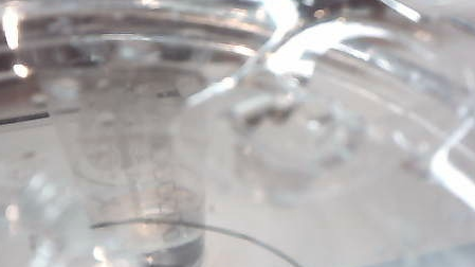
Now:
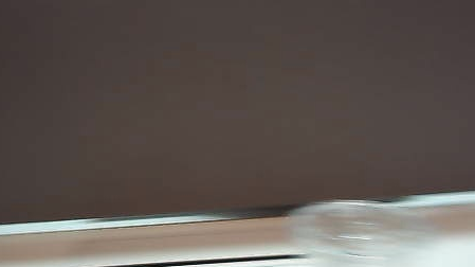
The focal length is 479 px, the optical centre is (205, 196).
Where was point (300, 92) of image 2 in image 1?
out of view
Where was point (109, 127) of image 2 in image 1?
out of view
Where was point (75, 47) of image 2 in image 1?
out of view
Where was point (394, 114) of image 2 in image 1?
out of view
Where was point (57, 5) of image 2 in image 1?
out of view
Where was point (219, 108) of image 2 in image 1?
out of view
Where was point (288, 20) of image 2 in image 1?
out of view
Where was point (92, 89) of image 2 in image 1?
out of view
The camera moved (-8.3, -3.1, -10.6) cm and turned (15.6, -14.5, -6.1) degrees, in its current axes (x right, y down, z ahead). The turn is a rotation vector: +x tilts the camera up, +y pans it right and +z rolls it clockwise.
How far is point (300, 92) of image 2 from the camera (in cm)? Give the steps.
Same point in image 1: out of view, so can't triangulate
Estimated depth ≈ 66.9 cm
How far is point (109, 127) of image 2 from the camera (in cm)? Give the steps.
Same point in image 1: out of view, so can't triangulate
Estimated depth ≈ 68.8 cm
